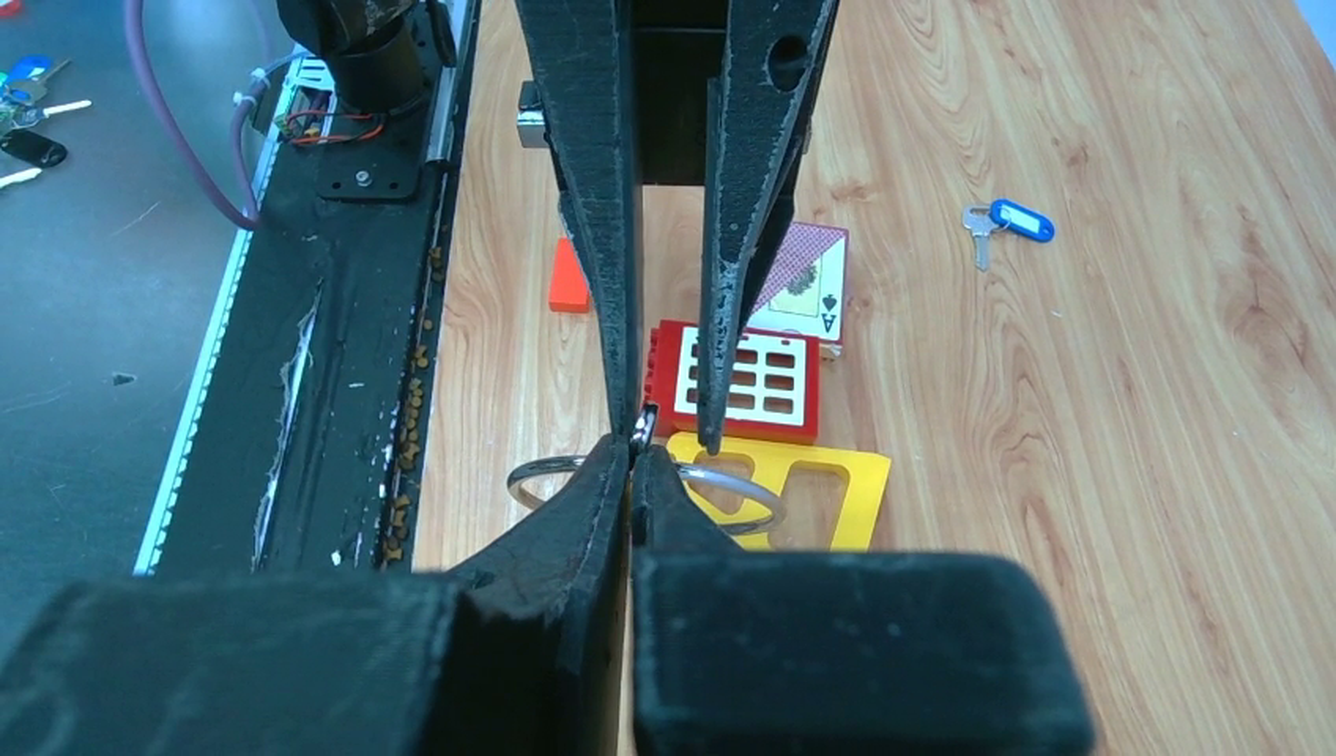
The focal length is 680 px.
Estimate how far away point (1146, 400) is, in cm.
42.7
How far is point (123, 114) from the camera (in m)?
0.498
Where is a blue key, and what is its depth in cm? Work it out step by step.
Position in the image: (1018, 219)
Endpoints: (990, 208), (1054, 232)
Size in the image = sqrt((1054 - 990)**2 + (232 - 208)**2) = 68 px
Real size ~ 4.9 cm
Distance from the camera = focal length * real size / size in the image = 680 * 4.9 / 68 = 49.0 cm
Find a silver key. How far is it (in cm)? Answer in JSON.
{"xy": [976, 219], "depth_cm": 48.1}
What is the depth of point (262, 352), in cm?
42.2
